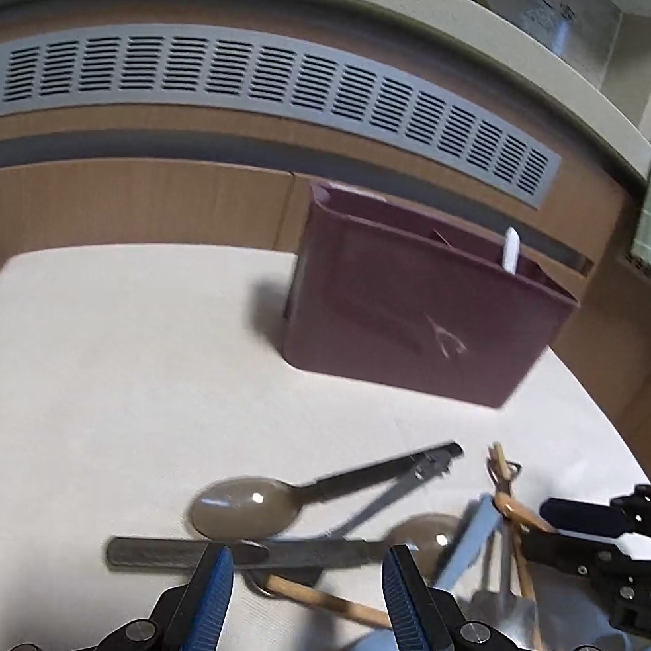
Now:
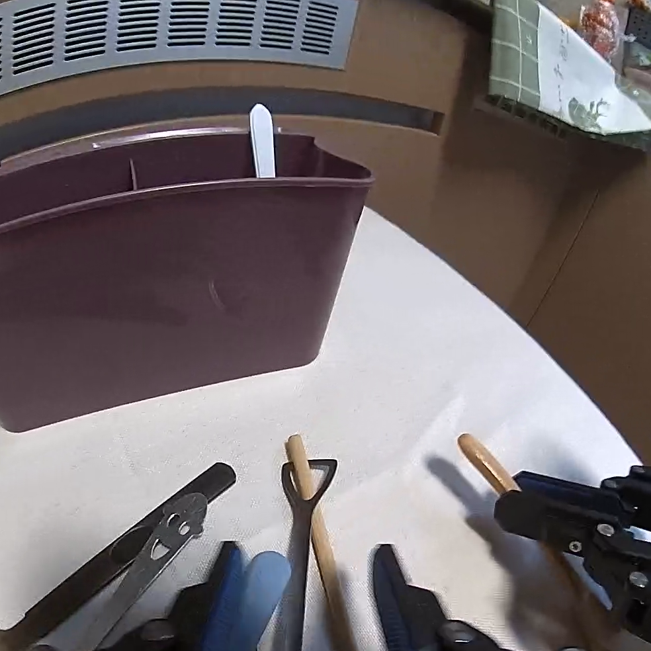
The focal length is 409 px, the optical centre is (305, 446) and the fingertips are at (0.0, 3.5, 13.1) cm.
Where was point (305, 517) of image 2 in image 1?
[502, 491]
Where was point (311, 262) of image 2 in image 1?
[523, 345]
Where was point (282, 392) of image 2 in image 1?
[483, 419]
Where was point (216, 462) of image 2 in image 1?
[452, 440]
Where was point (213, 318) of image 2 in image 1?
[440, 359]
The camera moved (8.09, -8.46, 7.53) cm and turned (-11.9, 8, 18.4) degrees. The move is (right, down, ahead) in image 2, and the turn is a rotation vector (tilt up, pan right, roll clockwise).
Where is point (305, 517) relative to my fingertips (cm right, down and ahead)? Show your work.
Match in image 1: (502, 491)
Lens distortion: significant, but it mostly cancels in the depth
Corrected for the turn = (502, 491) rotated by (11.9, -8, -18.4) degrees = (429, 354)
Shift in y = 354 - 517 = -163 px
Pixels from centre = 354 - 446 = -92 px
Depth = (focal length * move down - pixels from centre * move ahead) / shift = (409 * (-8.46) - (-92) * 7.53) / (-163) = (-3460.14 - (-692.76)) / (-163) = -2767.38 / (-163) = 17.0 cm
Right of the camera = (x - centre x) * depth / focal length = (305 - 305) * 17.0 / 409 = 0.0 cm
Down from the camera = (y - centre y) * depth / focal length = (517 - 446) * 17.0 / 409 = 3.0 cm
Offset = (right, down, depth) - fingertips = (0.0, 3.0, 17.0) - (0.0, 3.5, 13.1) = (0.0, -0.5, 3.9) cm
Between the fingers? no
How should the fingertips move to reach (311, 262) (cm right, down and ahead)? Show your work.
Match in image 1: (523, 345)
Lens distortion: too large to triangulate
Depth: about 15.8 cm
Right of the camera: about 0.3 cm
Down from the camera: about -7.7 cm
Offset = (right, down, depth) - fingertips = (0.3, -7.7, 15.8) - (0.0, 3.5, 13.1) = (0.3, -11.2, 2.7) cm
Between the fingers? no
